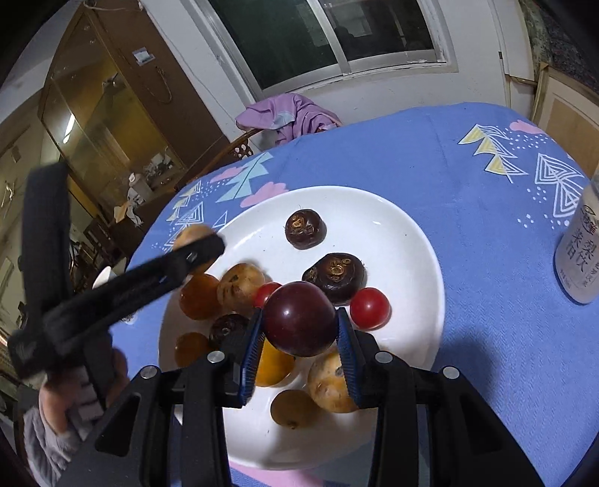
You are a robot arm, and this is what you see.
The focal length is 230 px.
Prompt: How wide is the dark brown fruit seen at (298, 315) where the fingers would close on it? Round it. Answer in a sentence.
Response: From the image, the width of the dark brown fruit seen at (298, 315) is estimated at 3 centimeters.

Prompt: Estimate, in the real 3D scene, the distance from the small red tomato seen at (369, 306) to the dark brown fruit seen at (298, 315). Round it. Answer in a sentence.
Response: In the real scene, the small red tomato seen at (369, 306) and the dark brown fruit seen at (298, 315) are separated by 6 centimeters, point to point.

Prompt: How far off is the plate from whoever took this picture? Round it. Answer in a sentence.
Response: The range from the camera to the plate is 20 centimeters.

